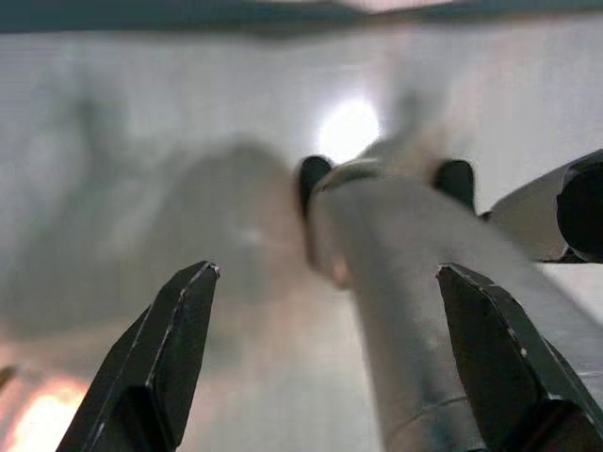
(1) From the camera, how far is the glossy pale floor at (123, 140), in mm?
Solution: 581mm
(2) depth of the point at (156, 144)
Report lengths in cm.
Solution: 58.8cm
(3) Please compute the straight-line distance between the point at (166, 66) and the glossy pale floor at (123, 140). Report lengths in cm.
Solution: 13.1cm
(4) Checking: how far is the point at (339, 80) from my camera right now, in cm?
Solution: 60.7cm
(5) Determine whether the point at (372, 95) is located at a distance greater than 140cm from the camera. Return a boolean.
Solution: False
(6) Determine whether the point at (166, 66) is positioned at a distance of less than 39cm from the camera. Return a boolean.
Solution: False
